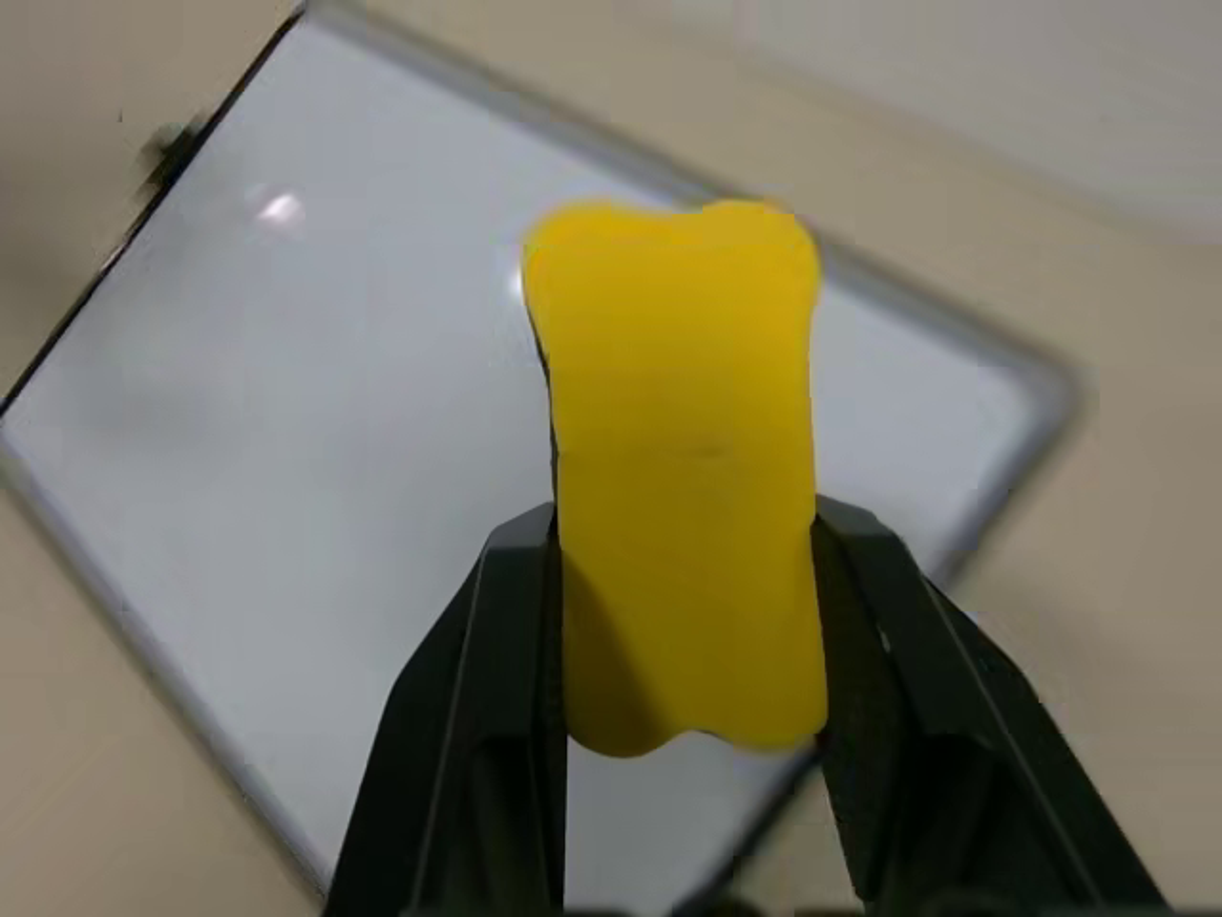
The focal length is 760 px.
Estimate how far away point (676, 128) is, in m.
0.223
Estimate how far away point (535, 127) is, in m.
0.233
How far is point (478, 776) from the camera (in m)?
0.061
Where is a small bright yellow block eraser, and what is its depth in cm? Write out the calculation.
Pixel: (673, 316)
Edge pixels: (670, 215), (679, 732)
Span in the image = √((679 − 670)² + (732 − 215)²) = 517 px
Physical span ≈ 6.3 cm
Distance = focal length × physical span / span in the image = 760 × 6.3 / 517 = 9.3 cm
